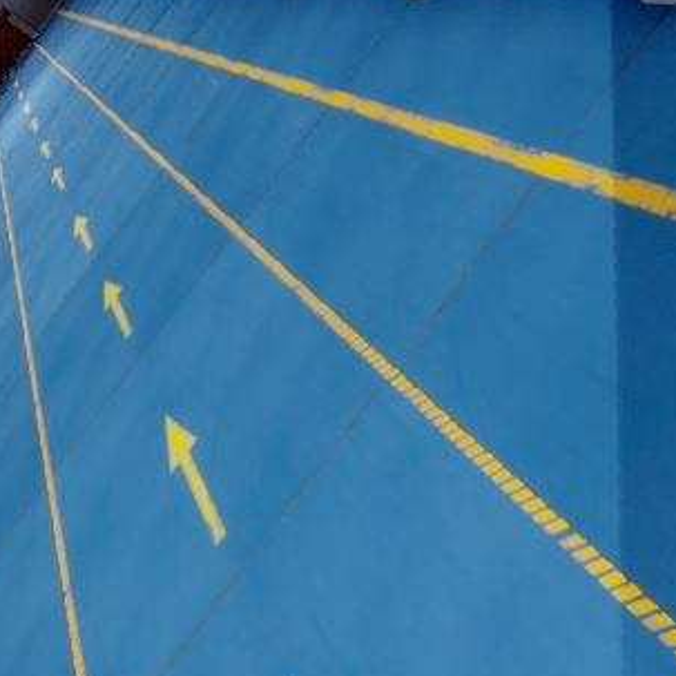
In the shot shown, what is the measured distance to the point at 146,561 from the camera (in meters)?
6.83

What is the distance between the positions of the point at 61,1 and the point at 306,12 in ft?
109

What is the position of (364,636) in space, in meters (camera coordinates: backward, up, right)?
(-4.66, -1.89, 0.18)

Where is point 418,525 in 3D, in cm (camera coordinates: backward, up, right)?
(-476, -122, 54)

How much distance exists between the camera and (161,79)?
15.1m

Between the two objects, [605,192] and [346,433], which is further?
[346,433]

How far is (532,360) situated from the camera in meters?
4.71

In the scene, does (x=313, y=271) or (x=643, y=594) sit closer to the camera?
(x=643, y=594)

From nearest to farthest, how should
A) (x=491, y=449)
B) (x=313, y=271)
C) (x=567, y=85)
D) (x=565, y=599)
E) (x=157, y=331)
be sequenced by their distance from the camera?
(x=565, y=599) → (x=491, y=449) → (x=567, y=85) → (x=313, y=271) → (x=157, y=331)

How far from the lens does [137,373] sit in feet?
29.3

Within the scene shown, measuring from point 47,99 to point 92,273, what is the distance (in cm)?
1557

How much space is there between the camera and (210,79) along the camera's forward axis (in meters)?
12.7

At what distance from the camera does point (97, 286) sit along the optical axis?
37.8 feet

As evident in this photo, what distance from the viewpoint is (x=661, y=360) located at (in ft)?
13.3

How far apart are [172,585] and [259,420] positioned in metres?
1.57

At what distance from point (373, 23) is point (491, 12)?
231 cm

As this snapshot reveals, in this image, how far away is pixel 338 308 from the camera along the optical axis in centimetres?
656

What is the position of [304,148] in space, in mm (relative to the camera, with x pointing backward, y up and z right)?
(-8666, 2347, -398)

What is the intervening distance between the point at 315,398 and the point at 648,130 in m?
3.35

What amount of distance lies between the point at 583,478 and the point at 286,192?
5.43 m

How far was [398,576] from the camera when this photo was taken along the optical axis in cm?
468

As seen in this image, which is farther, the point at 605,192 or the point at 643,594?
the point at 605,192

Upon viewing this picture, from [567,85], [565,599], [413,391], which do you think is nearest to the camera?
[565,599]
